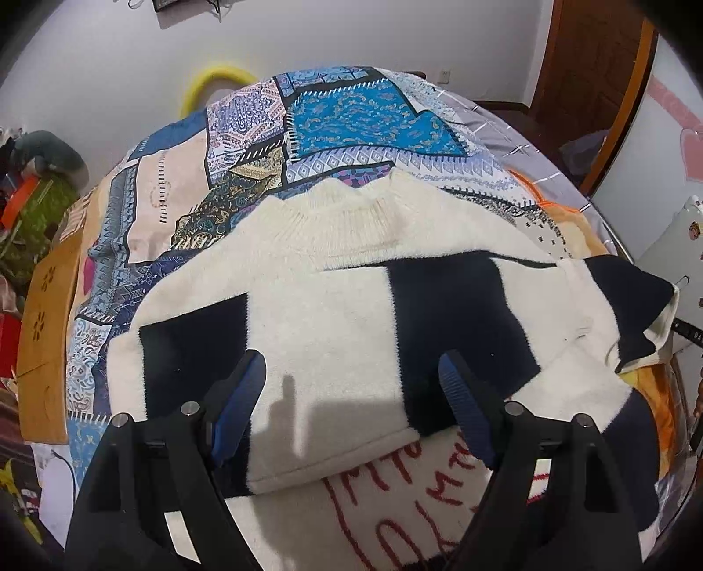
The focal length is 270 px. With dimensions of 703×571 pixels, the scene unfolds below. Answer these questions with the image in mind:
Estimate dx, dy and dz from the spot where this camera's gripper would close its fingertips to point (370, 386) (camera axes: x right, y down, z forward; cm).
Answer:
(1.1, 2.5, 1.7)

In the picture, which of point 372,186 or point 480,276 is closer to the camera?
point 480,276

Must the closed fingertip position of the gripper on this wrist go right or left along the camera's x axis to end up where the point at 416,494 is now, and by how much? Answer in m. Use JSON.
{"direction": "right", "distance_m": 0.035}

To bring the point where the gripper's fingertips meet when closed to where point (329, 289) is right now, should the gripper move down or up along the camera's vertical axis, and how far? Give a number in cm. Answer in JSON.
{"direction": "up", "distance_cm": 3.1}

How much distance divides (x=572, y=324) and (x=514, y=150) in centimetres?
38.3

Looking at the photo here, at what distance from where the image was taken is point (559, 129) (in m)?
1.285

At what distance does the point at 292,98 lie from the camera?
0.437 meters

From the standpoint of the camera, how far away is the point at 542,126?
1423mm

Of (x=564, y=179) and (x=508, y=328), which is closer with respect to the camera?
(x=508, y=328)

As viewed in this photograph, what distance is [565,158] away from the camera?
1.135 metres

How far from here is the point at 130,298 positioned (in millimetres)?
234

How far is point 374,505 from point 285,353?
10.5 cm

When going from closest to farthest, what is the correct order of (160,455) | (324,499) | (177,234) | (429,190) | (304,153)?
(160,455)
(324,499)
(429,190)
(304,153)
(177,234)

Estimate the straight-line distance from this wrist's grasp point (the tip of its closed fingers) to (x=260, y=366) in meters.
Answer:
0.046

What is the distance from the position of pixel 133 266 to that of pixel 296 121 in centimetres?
35.5

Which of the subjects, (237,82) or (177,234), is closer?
(177,234)

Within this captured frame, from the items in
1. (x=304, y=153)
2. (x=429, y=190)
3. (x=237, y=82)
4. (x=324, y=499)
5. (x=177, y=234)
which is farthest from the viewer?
(x=237, y=82)

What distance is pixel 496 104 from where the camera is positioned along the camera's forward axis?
148.0cm

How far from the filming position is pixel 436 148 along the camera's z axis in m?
0.351

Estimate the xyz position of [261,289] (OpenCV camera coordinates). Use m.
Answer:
(-0.064, 0.004, 0.185)

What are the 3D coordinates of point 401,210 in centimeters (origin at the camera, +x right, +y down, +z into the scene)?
(4.1, -6.1, 21.7)

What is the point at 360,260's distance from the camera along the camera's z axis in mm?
197

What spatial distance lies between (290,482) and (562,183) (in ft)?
1.897

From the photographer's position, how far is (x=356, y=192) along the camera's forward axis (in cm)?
22.8

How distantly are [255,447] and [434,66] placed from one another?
1.813 meters

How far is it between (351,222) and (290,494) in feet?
0.636

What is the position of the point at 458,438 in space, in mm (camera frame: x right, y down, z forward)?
(64, 93, 135)
